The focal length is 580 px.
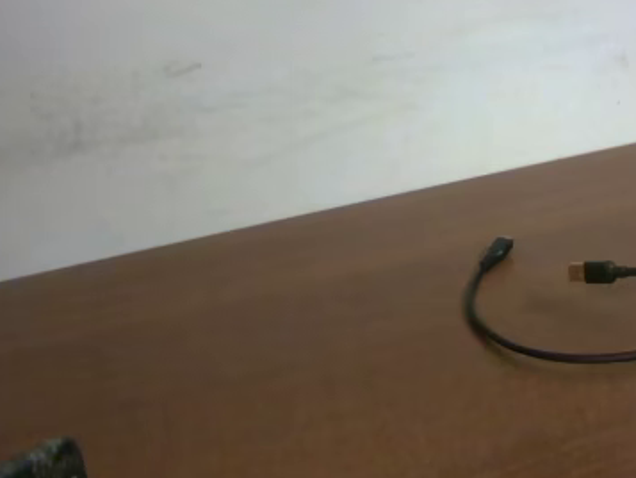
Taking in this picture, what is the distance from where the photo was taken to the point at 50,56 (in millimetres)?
566

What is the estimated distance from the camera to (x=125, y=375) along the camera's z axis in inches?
17.25

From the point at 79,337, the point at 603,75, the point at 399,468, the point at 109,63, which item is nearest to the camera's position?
the point at 399,468

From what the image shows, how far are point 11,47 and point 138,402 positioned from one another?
0.359 meters

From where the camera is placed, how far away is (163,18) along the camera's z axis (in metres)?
0.562

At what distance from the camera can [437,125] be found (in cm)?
62.4

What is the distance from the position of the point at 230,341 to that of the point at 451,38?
1.233ft

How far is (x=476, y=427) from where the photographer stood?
319 mm

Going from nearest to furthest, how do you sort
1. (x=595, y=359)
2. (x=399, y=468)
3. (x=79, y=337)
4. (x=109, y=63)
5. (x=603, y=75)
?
(x=399, y=468) → (x=595, y=359) → (x=79, y=337) → (x=109, y=63) → (x=603, y=75)

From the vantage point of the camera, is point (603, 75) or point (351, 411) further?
point (603, 75)

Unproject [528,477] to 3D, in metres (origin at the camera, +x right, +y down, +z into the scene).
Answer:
(0.108, 0.122, 0.281)

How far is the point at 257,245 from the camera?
0.600 meters

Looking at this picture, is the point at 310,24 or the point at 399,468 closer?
the point at 399,468

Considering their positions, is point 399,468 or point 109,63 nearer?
point 399,468

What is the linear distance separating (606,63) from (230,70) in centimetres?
40.2

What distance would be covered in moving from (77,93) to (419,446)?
464 millimetres

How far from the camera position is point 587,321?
1.257 ft

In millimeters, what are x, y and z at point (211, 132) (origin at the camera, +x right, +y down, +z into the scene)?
(-106, -107, 607)

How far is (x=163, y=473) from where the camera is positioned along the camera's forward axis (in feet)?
1.115

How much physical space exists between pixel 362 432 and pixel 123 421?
16.4 centimetres

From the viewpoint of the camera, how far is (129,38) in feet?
1.855

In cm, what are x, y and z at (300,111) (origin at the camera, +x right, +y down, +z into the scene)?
(-1.6, -13.0, 60.5)

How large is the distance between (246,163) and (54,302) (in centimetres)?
23.0
